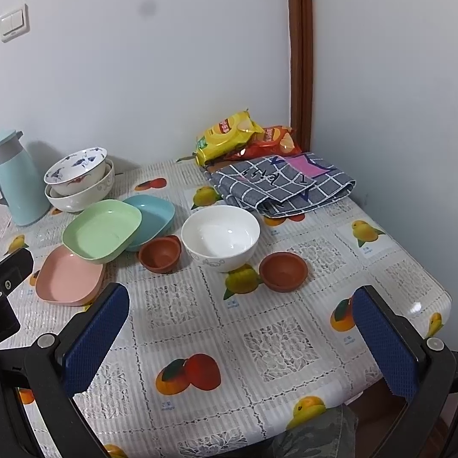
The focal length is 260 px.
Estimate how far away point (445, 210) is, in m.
0.422
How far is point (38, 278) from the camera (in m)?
0.356
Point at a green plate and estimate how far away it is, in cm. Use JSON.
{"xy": [102, 232], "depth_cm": 44.0}
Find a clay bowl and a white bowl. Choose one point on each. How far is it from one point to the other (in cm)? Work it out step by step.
Clay bowl: at (283, 271), depth ≈ 39.0 cm
White bowl: at (220, 236), depth ≈ 46.1 cm
Difference across the image ≈ 11.2 cm
Depth difference = 46.1 - 39.0 = 7.1 cm
Distance = √(difference across the image² + depth difference²) = √(11.2² + 7.1²) = 13.3 cm
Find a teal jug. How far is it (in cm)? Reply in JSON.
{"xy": [21, 184], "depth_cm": 47.9}
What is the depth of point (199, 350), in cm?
30.5
